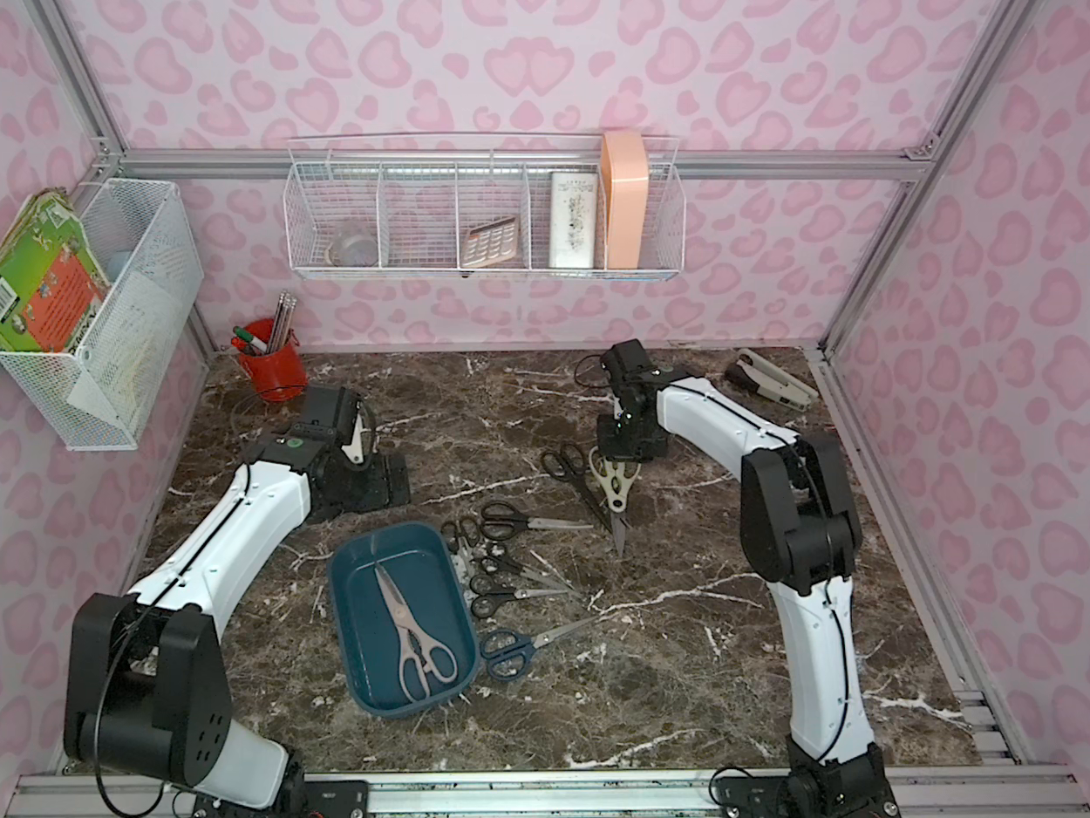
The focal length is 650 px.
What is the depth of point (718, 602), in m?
0.92
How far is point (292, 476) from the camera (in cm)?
59.4
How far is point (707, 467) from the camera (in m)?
1.06
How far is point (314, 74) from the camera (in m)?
0.89
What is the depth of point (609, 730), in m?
0.81
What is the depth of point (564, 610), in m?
0.91
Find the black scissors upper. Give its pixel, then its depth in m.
(569, 463), 1.061 m
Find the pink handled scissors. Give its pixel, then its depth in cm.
(424, 660), 85.4 cm
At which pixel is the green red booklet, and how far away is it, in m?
(42, 285), 0.733 m
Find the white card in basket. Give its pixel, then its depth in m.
(574, 193), 0.933 m
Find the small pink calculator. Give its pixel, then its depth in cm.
(494, 241), 96.4 cm
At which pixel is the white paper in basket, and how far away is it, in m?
(133, 330), 0.870 m
